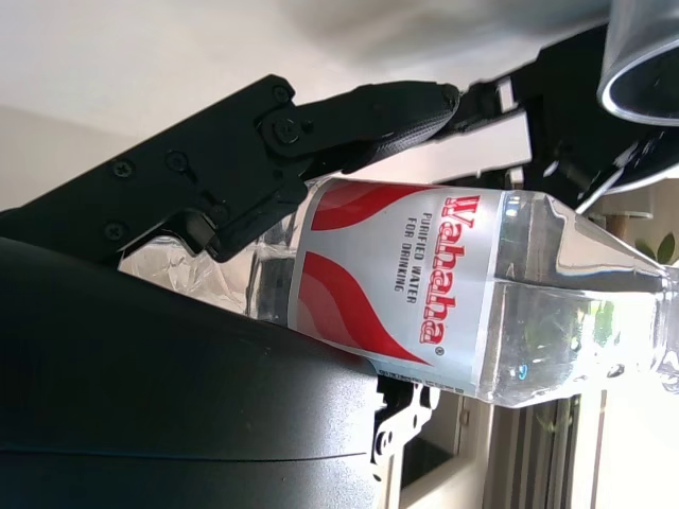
How far off is the surface at [642, 129] from whoever took this picture (mm)? Just the number.
173
Need the closer of the surface at [527, 165] and the surface at [253, 428] to the camera.
surface at [253, 428]
please estimate depth for the surface at [209, 428]
Answer in mm. Just the number.
60
Estimate how far the surface at [232, 161] lies from the surface at [527, 165] in the physical scene. Answer in mm. Just the number.
213
